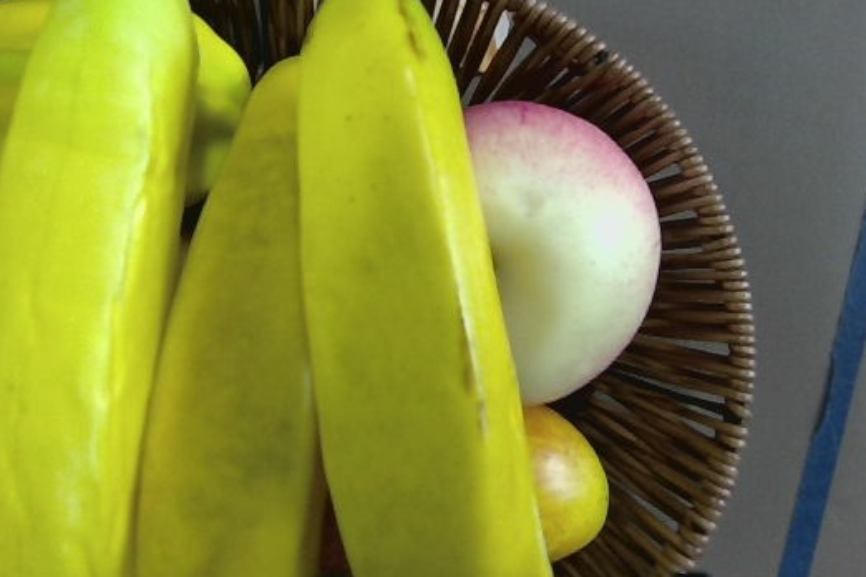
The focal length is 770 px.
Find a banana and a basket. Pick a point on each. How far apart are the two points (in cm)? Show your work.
Banana: pixel (415, 385), depth ≈ 14.5 cm
Basket: pixel (662, 418), depth ≈ 23.4 cm
Difference across the image ≈ 8.0 cm
Depth difference = 23.4 - 14.5 = 8.9 cm
Distance = √(difference across the image² + depth difference²) = √(8.0² + 8.9²) = 12.0 cm
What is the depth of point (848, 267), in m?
0.261
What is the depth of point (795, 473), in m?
0.261
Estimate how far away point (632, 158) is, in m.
0.229
